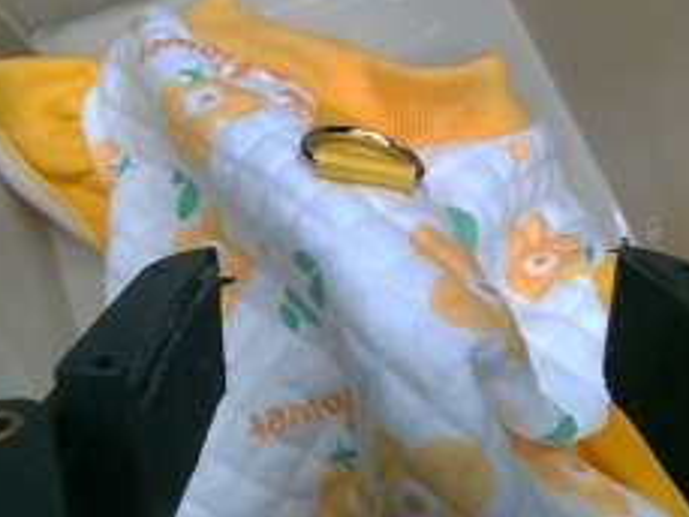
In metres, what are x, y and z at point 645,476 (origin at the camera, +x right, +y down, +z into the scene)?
(0.071, 0.051, 0.153)

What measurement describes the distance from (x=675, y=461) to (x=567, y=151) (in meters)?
0.148

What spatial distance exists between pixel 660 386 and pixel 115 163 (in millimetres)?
155

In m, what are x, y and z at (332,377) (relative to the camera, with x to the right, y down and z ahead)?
(-0.003, 0.027, 0.151)

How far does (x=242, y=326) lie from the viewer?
16.2 cm

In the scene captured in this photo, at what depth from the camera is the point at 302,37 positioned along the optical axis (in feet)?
0.587

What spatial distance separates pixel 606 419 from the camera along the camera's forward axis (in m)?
0.151

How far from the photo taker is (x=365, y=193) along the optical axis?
0.124 metres

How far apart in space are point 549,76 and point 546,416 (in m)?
0.135

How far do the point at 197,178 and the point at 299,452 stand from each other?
70mm

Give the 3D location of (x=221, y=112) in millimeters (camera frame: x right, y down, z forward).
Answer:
(-27, -32, 143)

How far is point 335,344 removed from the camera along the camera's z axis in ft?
0.401

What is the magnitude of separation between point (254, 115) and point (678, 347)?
9.4 cm

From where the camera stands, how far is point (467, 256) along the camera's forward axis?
0.119 metres

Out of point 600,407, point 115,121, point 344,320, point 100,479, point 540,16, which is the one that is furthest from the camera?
point 540,16

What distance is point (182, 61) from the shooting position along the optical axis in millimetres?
159

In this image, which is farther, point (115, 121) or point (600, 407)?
point (115, 121)

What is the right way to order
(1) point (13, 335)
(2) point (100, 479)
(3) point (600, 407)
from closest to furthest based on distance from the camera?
1. (2) point (100, 479)
2. (3) point (600, 407)
3. (1) point (13, 335)

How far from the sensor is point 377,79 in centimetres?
16.8

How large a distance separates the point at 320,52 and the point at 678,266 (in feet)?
0.371

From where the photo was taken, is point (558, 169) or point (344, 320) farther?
point (558, 169)

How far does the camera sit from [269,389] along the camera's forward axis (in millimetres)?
153

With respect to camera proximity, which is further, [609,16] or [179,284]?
[609,16]
